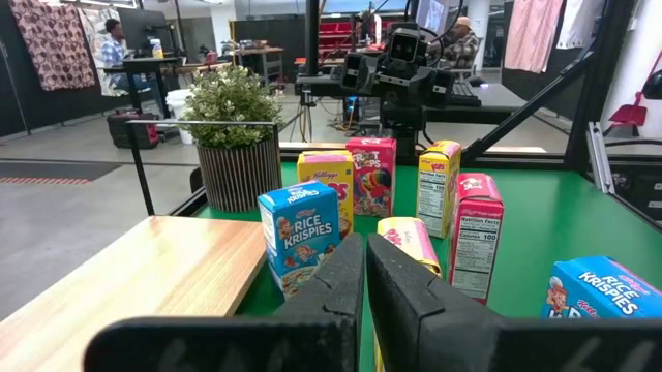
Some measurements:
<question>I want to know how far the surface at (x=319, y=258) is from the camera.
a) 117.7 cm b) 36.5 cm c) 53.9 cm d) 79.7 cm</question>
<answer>b</answer>
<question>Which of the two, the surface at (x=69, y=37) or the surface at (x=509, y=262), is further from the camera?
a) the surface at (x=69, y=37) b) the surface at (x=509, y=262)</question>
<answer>a</answer>
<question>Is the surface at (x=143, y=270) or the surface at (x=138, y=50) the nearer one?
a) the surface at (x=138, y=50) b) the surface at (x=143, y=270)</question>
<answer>b</answer>
